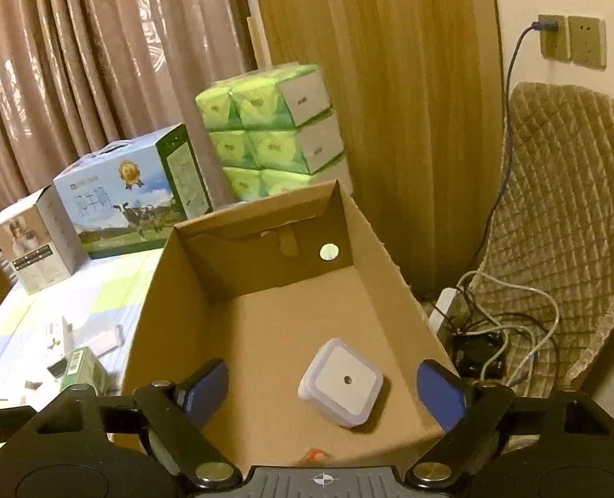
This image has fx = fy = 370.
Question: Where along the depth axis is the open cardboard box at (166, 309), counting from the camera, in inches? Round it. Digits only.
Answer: 14

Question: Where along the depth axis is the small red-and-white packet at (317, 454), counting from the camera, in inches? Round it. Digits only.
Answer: 11

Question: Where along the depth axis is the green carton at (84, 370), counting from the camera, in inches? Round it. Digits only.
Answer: 14

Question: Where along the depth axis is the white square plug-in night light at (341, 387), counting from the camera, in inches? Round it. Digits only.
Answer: 12

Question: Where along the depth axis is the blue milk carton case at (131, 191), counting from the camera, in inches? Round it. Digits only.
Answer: 24

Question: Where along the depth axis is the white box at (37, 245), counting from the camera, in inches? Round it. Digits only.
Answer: 24

